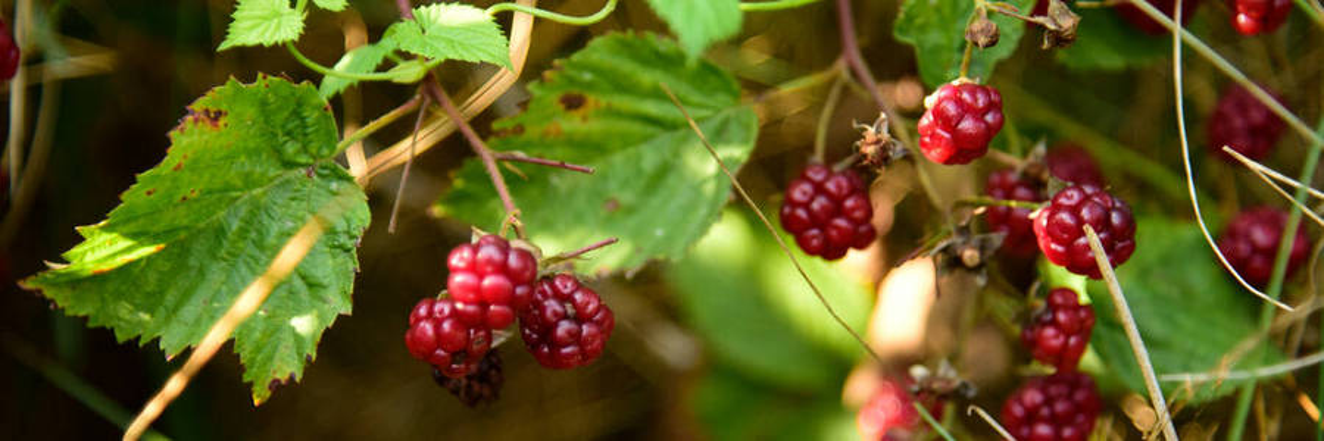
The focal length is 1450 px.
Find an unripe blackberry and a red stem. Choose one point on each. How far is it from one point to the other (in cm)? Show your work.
Unripe blackberry: at (1071, 228), depth: about 19.8 cm
Red stem: at (477, 150), depth: about 21.2 cm
Gap in the image plane: about 8.4 cm
Depth gap = 21.2 - 19.8 = 1.4 cm
Total distance = sqrt(gap in the image plane^2 + depth gap^2) = sqrt(8.4^2 + 1.4^2) = 8.5 cm
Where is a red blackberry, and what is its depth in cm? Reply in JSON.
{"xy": [828, 212], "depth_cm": 22.3}
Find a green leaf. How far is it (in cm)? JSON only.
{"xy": [225, 232], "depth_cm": 21.3}
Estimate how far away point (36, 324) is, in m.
0.295
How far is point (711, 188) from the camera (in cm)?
23.6
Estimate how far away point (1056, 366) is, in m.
0.222
